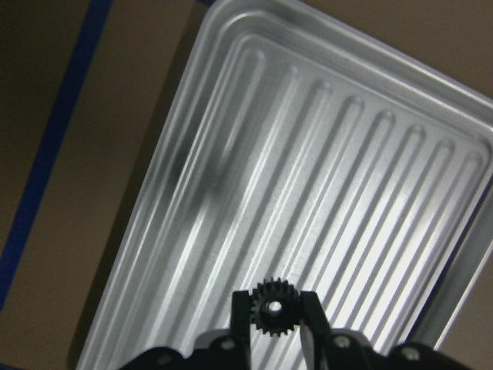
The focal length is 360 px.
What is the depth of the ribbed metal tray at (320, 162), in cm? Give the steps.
Actual size ≈ 19.0 cm
Edges: (148, 169), (437, 277)
Size in pixels = √((437 − 148)² + (277 − 169)²) = 309 px
Depth = focal length × actual size / size in pixels = 360 × 19.0 / 309 = 22.1 cm
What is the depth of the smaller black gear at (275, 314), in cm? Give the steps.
Actual size ≈ 2.1 cm
Edges: (275, 280), (275, 334)
Size in pixels = 334 − 280 = 54 px
Depth = focal length × actual size / size in pixels = 360 × 2.1 / 54 = 14.0 cm
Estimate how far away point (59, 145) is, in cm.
19.0
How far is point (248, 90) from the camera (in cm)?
19.3
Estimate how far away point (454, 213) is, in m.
0.219
